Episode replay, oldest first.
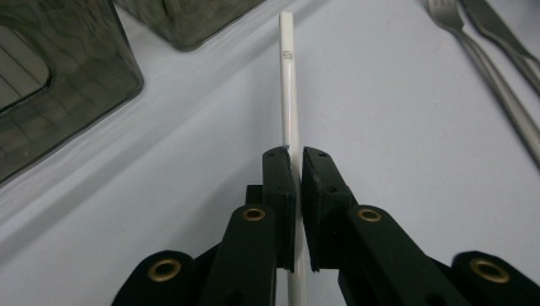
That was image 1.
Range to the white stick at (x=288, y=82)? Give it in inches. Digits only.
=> 5.1
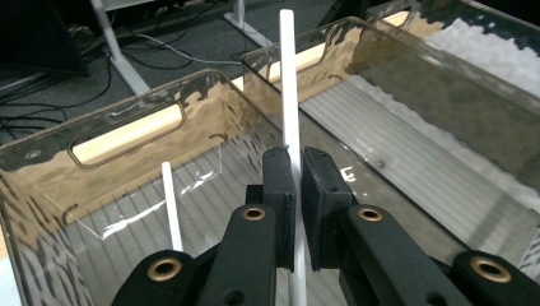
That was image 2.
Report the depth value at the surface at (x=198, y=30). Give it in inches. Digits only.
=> 65.0
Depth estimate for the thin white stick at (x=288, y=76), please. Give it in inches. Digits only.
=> 4.8
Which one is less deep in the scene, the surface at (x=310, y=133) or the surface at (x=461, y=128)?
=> surface at (x=310, y=133)
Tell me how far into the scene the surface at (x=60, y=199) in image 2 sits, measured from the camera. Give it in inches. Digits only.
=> 8.1
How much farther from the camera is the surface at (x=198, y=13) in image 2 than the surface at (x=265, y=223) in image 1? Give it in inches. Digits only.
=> 67.5
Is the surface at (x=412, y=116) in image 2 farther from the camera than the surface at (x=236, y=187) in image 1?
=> Yes
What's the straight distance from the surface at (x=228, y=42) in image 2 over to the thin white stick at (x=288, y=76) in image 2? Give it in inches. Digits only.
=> 63.8
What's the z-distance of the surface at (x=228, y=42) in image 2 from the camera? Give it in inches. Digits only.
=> 63.2
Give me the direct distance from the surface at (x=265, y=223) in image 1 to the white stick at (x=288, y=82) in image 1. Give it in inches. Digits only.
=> 3.1
